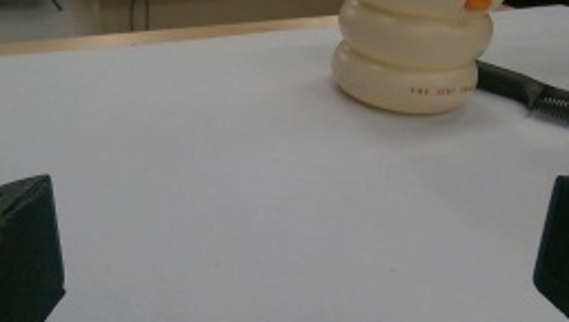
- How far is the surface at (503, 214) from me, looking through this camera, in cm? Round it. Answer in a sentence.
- From the viewpoint of this photo, the surface at (503, 214) is 25 cm away.
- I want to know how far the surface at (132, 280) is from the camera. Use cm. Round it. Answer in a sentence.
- The camera is separated from the surface at (132, 280) by 19 cm.
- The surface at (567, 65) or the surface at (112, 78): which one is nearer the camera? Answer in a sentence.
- Out of the surface at (567, 65) and the surface at (112, 78), closest to the camera is the surface at (112, 78).
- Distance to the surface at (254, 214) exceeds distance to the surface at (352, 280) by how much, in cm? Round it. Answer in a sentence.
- The surface at (254, 214) sits deeper in the scene than the surface at (352, 280), by 3 cm.
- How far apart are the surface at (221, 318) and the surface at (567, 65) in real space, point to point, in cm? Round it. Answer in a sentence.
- The direct distance between the surface at (221, 318) and the surface at (567, 65) works out to 44 cm.
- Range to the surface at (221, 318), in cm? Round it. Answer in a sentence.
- The estimated depth of the surface at (221, 318) from the camera is 18 cm.
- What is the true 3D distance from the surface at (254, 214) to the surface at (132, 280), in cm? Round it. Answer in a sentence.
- The direct distance between the surface at (254, 214) and the surface at (132, 280) works out to 7 cm.
